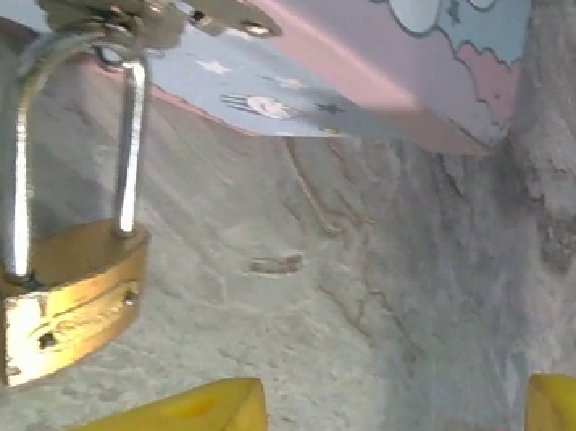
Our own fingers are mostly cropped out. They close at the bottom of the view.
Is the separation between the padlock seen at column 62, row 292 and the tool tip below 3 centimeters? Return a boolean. False
